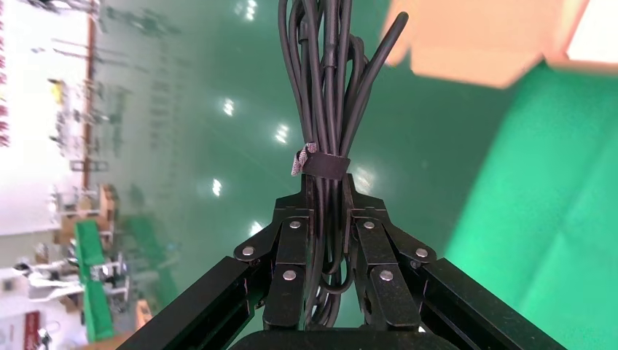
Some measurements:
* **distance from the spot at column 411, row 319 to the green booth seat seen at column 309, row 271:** Not in frame
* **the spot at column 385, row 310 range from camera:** 81 mm
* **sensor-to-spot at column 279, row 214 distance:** 130 mm
